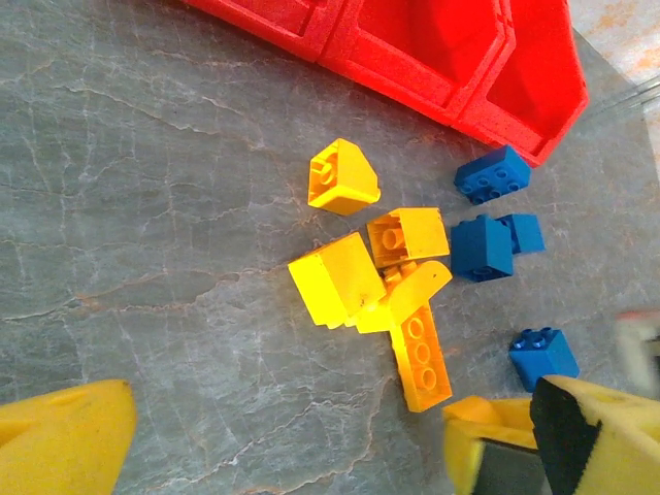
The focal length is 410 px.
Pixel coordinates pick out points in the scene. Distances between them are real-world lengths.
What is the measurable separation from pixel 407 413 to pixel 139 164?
210 mm

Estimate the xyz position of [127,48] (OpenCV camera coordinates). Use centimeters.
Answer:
(-10.1, -10.2, 20.6)

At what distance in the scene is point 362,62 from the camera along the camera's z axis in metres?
0.252

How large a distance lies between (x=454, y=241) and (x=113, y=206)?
0.237 metres

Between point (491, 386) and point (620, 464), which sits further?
point (491, 386)

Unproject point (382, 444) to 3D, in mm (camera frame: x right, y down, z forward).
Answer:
(33, 115, 236)

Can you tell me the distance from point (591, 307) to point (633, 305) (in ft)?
0.378

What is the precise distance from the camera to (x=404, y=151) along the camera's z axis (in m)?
0.312

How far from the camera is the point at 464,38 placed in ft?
0.980

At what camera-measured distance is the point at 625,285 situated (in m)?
0.490

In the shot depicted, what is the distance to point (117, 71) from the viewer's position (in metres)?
0.200

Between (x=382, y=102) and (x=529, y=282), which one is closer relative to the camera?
(x=382, y=102)

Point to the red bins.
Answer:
(433,62)

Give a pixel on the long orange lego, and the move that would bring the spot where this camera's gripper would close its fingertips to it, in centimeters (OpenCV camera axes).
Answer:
(421, 356), offset (6.0, 3.4, 16.5)

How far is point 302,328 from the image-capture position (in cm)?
22.5

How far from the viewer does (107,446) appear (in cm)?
8.6

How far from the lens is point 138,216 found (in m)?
0.190

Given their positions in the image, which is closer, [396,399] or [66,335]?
[66,335]

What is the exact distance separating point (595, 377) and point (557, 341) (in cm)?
13.2
